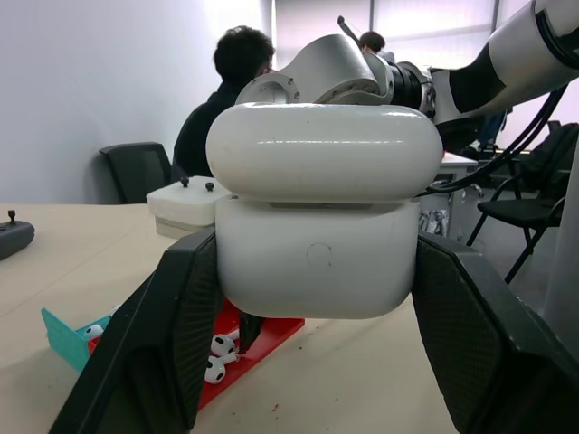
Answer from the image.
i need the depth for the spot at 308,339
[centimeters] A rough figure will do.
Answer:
The depth is 30 cm.
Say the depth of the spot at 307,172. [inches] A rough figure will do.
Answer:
Roughly 3 in.
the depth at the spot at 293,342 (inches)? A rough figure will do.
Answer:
Somewhere near 11 in.
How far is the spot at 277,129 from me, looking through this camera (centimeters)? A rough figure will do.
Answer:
About 8 cm from the camera.
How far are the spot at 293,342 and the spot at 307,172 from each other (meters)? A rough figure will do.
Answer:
roughly 0.24 m
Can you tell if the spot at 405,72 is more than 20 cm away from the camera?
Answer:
Yes
